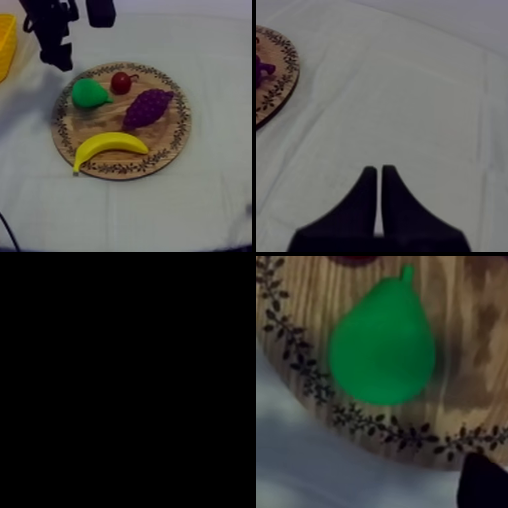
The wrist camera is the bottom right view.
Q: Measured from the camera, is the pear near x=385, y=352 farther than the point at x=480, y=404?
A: No.
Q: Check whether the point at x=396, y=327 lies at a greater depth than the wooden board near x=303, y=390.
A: No.
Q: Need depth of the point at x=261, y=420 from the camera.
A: 12.4in.
